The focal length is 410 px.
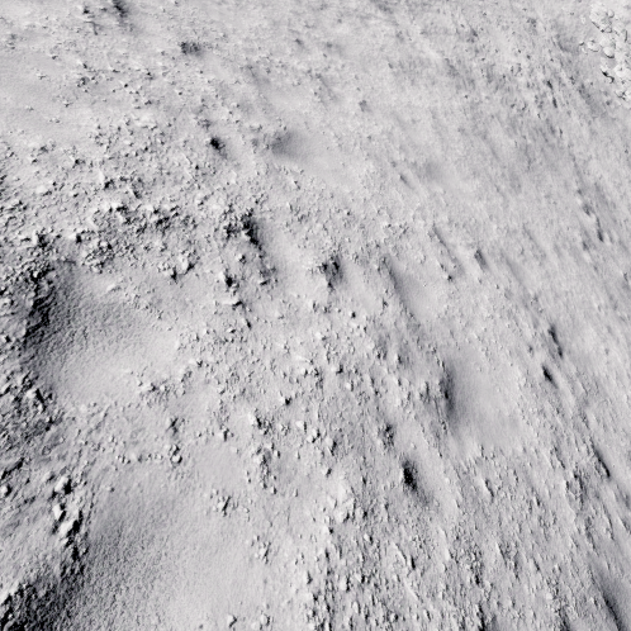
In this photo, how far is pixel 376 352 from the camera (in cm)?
431

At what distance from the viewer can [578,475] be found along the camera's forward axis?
17.7 ft

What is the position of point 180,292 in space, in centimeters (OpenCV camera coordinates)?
(-110, -18, 323)

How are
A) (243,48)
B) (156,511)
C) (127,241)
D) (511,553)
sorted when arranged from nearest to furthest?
1. (156,511)
2. (127,241)
3. (511,553)
4. (243,48)

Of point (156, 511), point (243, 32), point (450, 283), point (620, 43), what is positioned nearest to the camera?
point (156, 511)

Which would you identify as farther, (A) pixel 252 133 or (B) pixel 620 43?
(B) pixel 620 43

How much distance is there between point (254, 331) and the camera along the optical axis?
3448 millimetres

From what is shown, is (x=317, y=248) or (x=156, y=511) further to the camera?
(x=317, y=248)

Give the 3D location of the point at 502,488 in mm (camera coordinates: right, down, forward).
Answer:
(1929, 1808, 4273)

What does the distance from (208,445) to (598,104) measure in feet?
112

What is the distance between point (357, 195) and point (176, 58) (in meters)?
3.15

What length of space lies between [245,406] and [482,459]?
281cm

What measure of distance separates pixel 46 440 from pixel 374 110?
9129mm

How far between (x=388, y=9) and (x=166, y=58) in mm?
12247

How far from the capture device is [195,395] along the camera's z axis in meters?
2.77

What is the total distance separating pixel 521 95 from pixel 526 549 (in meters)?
18.7

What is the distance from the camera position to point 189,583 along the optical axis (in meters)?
2.10

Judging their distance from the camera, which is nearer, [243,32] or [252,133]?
[252,133]

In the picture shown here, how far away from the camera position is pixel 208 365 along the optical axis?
117 inches

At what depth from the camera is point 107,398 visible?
2.41m

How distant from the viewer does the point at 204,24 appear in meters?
6.96

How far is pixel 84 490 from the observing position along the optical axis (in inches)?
81.1

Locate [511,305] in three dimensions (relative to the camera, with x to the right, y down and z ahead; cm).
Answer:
(338, -15, 728)
